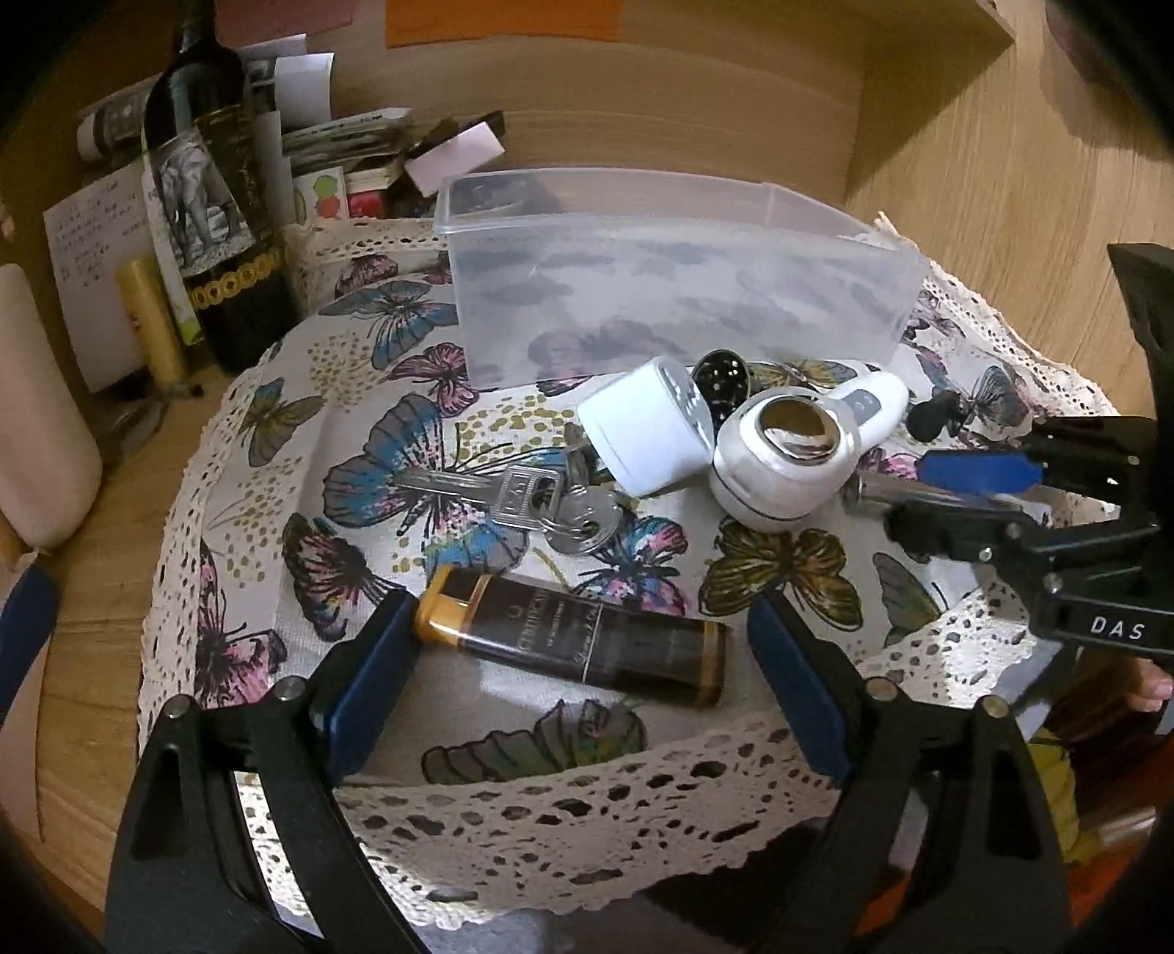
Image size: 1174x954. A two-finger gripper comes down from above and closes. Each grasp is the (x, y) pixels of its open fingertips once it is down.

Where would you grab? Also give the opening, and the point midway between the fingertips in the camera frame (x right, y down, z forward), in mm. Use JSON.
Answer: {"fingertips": [[533, 753], [587, 548]], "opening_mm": 61, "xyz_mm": [-6, 42, 108]}

